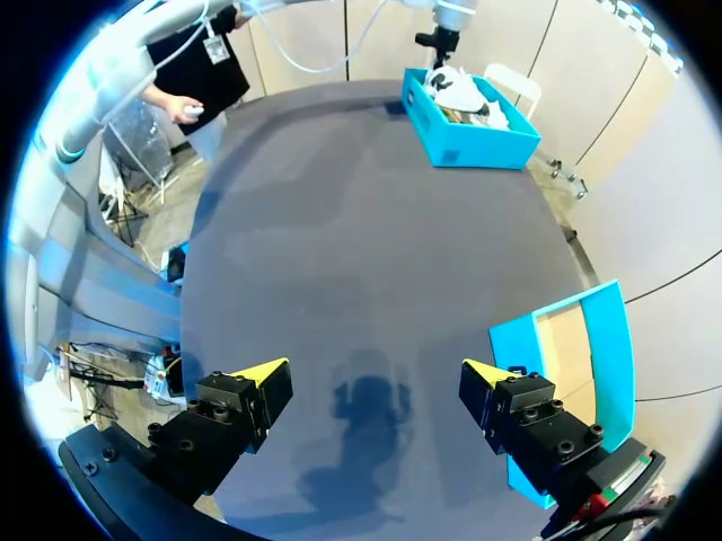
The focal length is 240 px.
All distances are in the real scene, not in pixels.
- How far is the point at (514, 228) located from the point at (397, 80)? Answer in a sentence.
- It comes to 786 mm.
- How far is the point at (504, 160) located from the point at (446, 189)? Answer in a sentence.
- It comes to 223 mm.
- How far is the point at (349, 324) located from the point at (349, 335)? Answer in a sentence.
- It comes to 20 mm.
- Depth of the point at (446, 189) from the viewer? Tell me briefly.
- Around 522 mm.
